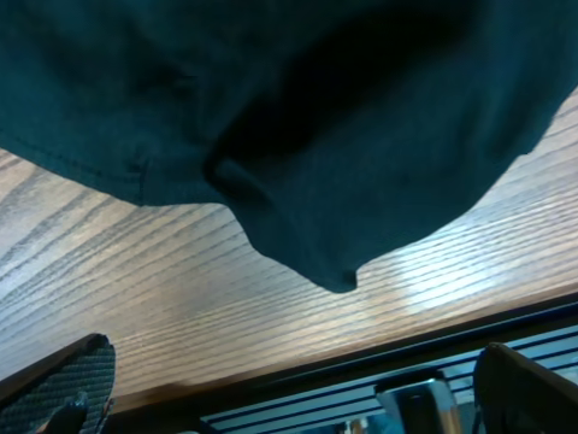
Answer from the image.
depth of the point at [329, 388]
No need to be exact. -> 26 centimeters
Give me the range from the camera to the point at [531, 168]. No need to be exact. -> 16 centimeters
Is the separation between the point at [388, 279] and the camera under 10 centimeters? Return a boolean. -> false
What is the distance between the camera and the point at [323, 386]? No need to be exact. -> 26 centimeters
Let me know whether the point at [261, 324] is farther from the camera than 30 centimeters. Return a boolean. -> false
